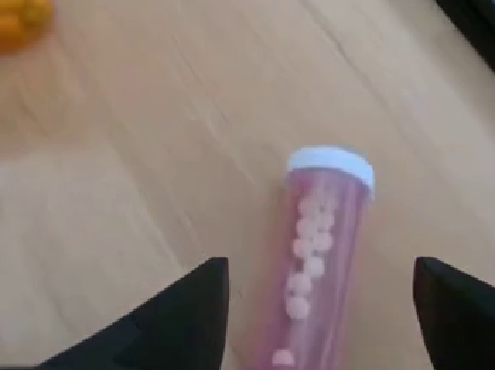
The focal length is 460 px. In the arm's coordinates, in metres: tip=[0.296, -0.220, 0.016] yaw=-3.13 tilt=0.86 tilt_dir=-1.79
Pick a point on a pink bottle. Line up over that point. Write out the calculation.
Pink bottle: at (310, 285)
Spot straight below the gripper: (289, 299)
Error right in the picture ≈ 0.007 m
Error up in the picture ≈ 0.005 m
Picture right, in the arm's axes = (cos(yaw), sin(yaw)) = (cos(-3.13), sin(-3.13)) = (-1.000, -0.012)
Picture up, in the arm's axes = (-sin(yaw), cos(yaw)) = (0.012, -1.000)
Move = error right * picture right + error up * picture up = 0.007 * (-1.000, -0.012) + 0.005 * (0.012, -1.000) = (-0.007, -0.005) m
Goal = tip + move = (0.296, -0.220) + (-0.007, -0.005) = (0.289, -0.225) m
Distance to move = sqrt((-0.007)^2 + (-0.005)^2) = 0.009 m
Lined up already (within 0.02 m)? 0.009 < 0.02, so yes
